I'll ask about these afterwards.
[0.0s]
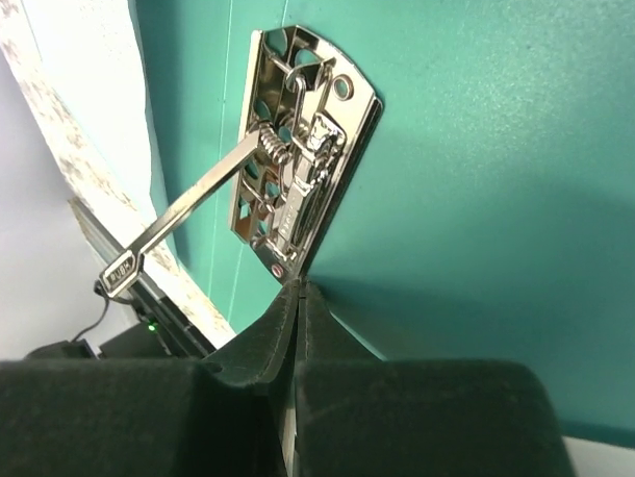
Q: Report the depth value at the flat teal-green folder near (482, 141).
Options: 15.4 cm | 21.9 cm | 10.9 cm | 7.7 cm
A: 7.7 cm
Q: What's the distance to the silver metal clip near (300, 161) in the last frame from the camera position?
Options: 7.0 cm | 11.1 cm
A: 11.1 cm
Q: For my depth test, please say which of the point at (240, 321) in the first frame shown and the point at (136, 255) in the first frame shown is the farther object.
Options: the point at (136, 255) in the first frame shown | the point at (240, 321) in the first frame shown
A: the point at (240, 321) in the first frame shown
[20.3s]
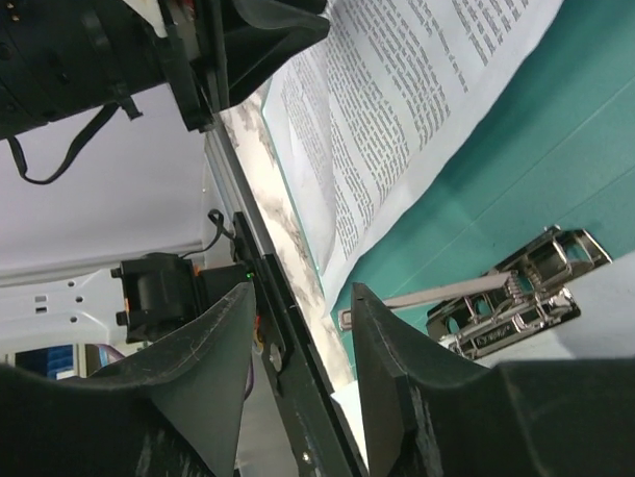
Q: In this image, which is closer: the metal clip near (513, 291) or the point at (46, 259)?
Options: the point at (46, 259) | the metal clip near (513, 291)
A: the metal clip near (513, 291)
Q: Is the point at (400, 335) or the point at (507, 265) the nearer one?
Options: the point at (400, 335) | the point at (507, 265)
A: the point at (400, 335)
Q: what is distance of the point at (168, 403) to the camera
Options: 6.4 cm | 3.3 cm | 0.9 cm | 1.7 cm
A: 6.4 cm
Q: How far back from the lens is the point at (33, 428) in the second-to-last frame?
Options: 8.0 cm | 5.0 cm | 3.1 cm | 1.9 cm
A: 3.1 cm
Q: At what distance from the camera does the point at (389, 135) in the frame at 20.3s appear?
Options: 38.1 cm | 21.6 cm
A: 21.6 cm
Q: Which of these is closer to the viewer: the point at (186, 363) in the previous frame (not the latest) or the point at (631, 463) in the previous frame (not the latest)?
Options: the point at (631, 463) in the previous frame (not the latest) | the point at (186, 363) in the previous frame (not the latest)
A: the point at (186, 363) in the previous frame (not the latest)
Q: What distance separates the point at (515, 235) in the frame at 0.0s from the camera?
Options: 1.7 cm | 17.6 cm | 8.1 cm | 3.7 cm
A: 8.1 cm
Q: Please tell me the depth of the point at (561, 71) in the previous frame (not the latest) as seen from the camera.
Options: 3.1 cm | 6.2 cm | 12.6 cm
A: 6.2 cm
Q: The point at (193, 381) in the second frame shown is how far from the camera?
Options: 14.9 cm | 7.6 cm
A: 7.6 cm
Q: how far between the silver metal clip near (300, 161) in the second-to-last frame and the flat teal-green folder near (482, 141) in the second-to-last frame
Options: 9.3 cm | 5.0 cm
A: 5.0 cm
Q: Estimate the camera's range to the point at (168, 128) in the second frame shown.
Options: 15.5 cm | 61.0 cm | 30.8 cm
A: 61.0 cm
